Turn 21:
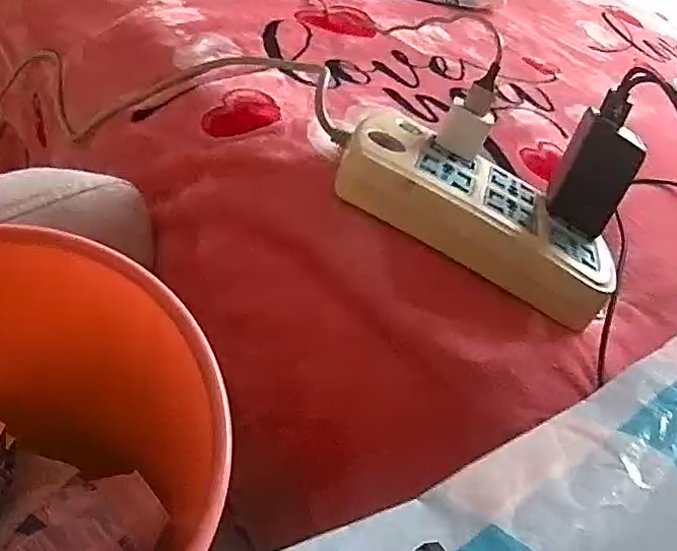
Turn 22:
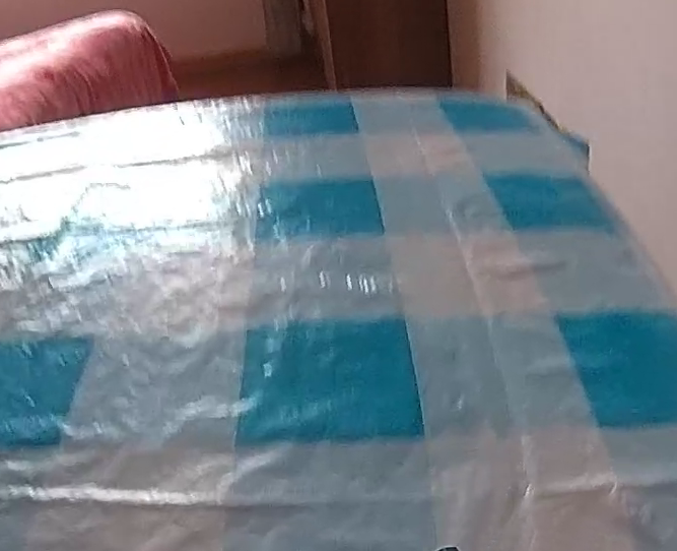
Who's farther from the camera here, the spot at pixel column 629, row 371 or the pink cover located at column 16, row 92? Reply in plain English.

That would be the pink cover located at column 16, row 92.

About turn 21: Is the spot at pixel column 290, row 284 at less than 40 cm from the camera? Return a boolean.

True

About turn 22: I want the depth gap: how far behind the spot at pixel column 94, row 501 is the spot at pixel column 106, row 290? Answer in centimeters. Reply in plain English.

Roughly 8.4 cm.

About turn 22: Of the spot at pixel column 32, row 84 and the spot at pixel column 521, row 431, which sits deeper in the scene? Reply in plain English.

The spot at pixel column 32, row 84 is further away.

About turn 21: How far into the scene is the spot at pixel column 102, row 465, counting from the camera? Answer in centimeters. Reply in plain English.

Depth: 32.8 cm.

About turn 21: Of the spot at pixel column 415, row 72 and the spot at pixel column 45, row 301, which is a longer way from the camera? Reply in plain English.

Probably the spot at pixel column 415, row 72.

